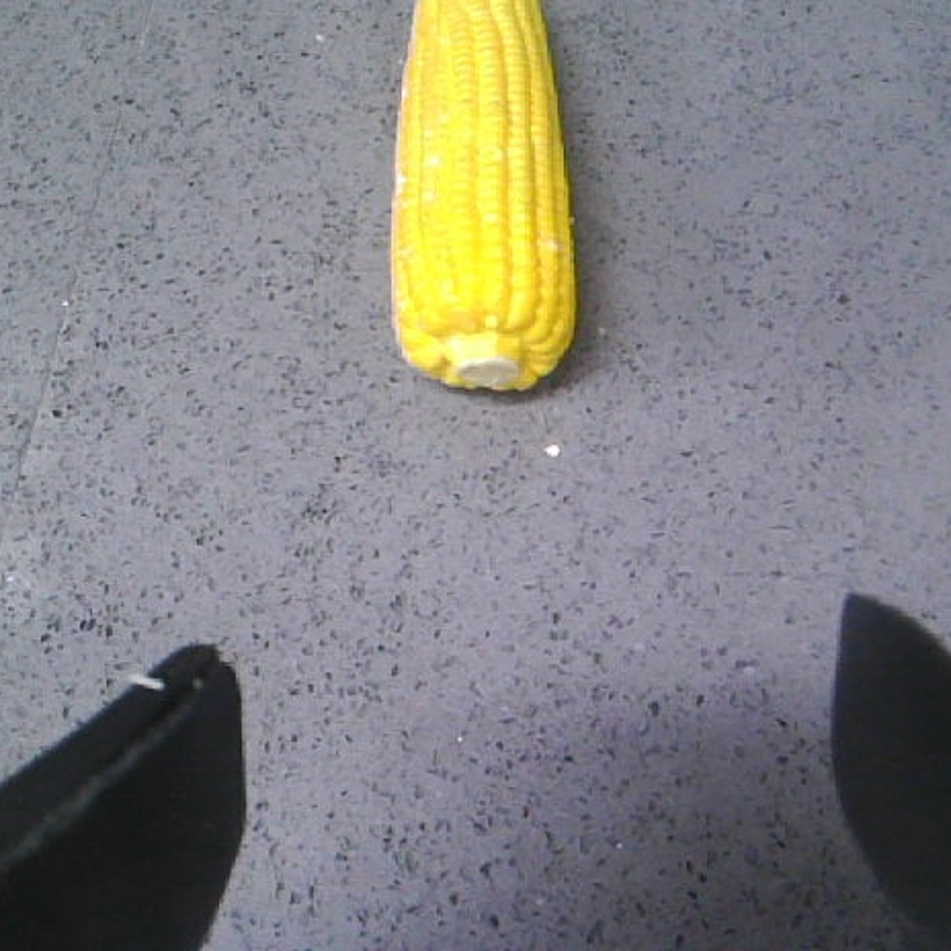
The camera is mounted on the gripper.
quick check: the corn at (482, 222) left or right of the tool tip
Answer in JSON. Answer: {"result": "left"}
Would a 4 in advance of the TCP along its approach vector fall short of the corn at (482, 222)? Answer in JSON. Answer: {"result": true}
